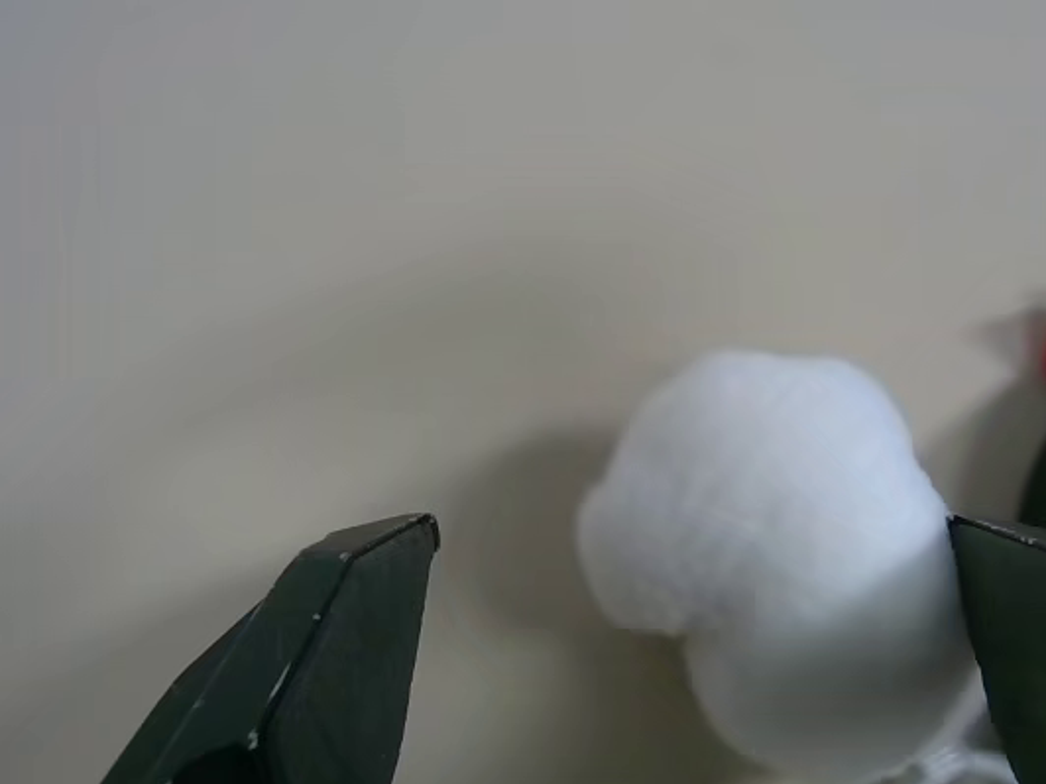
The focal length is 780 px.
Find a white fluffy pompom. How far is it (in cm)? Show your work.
Location: (761, 525)
Opposite edges: (647, 401), (949, 713)
Size in the image = √((949 - 647)² + (713 - 401)²) = 434 px
Physical size ≈ 5.5 cm
Distance = focal length · physical size / size in the image = 780 · 5.5 / 434 = 9.9 cm
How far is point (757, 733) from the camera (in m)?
0.096
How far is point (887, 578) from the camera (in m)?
0.091
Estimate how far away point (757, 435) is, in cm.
9.5
